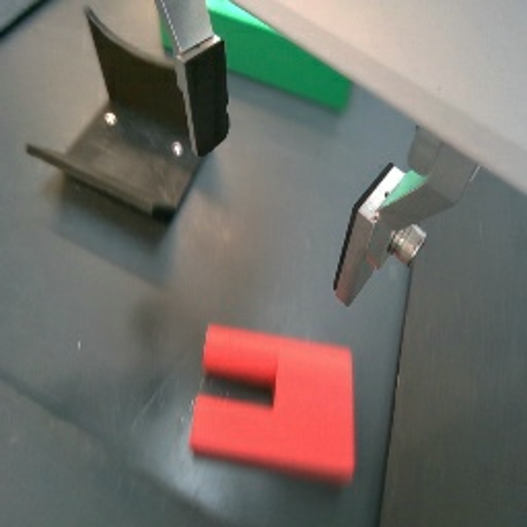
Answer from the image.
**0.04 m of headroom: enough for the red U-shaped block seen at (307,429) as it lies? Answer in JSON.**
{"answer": true}

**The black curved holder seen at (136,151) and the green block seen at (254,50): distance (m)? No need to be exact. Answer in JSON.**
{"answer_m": 0.15}

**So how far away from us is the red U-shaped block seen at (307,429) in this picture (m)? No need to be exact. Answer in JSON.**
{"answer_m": 0.20}

